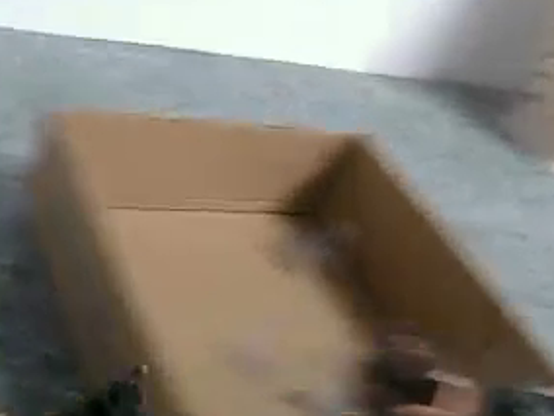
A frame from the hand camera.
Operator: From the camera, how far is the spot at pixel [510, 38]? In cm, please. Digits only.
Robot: 71.0
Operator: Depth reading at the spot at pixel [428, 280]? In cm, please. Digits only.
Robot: 38.2
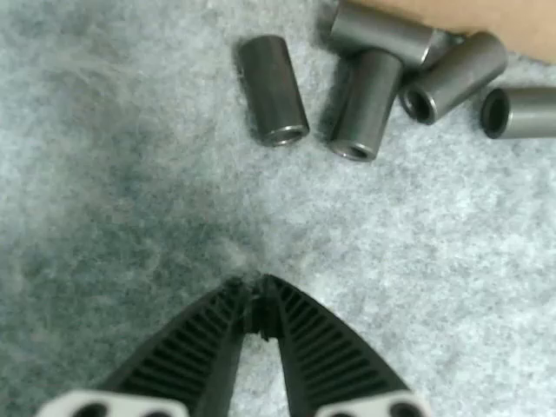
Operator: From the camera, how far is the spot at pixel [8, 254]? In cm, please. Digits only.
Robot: 12.8
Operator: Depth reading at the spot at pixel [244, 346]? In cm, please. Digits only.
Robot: 12.8
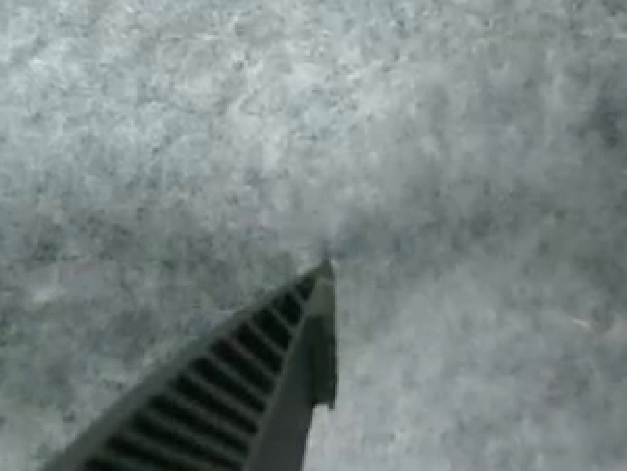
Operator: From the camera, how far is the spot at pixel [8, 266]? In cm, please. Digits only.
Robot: 17.0
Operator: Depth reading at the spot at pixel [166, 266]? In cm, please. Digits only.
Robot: 16.9
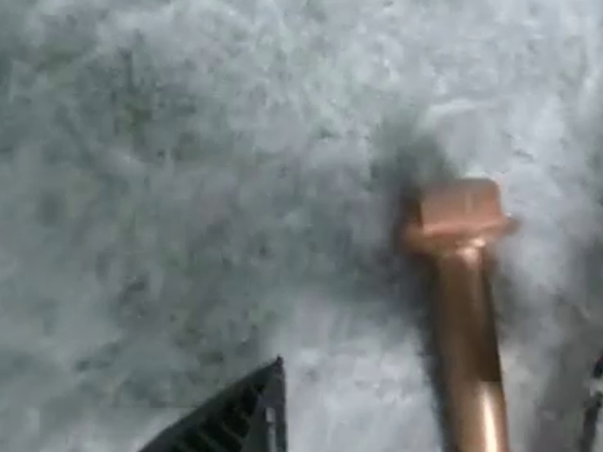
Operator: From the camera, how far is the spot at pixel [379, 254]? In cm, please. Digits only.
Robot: 13.8
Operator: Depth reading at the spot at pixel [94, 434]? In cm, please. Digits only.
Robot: 12.3
